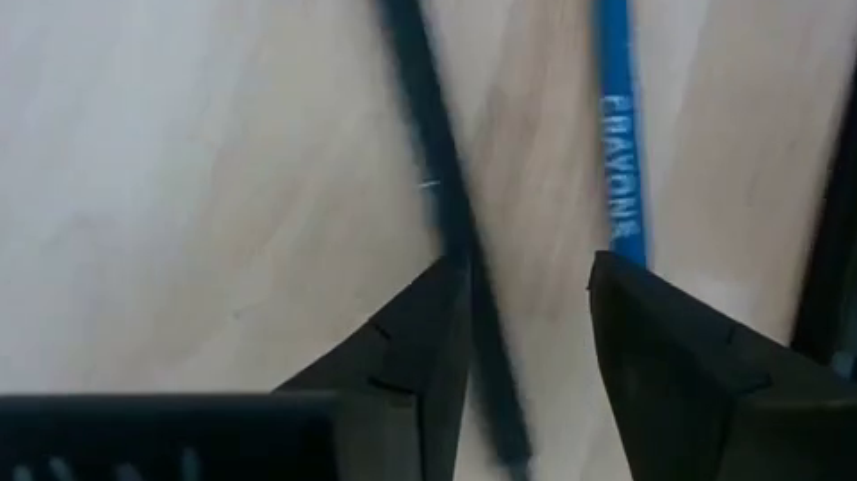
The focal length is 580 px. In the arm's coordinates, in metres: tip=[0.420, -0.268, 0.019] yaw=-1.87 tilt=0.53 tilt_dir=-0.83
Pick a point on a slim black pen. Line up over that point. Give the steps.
Slim black pen: at (435, 160)
Going straight down, the gripper lands at: (499, 278)
Error right in the image ~ -0.015 m
Error up in the image ~ 0.025 m
Image right, in the arm's axes = (cos(yaw), sin(yaw)) = (cos(-1.87), sin(-1.87)) = (-0.295, -0.956)
Image up, in the arm's axes = (-sin(yaw), cos(yaw)) = (0.956, -0.295)
Move = error right * image right + error up * image up = -0.015 * (-0.295, -0.956) + 0.025 * (0.956, -0.295) = (0.028, 0.007) m
Target = tip + move = (0.420, -0.268) + (0.028, 0.007) = (0.448, -0.261) m
Distance to move = sqrt(0.028**2 + 0.007**2) = 0.029 m
Lined up to begin with (within 0.02 m)? 0.029 >= 0.02, so no
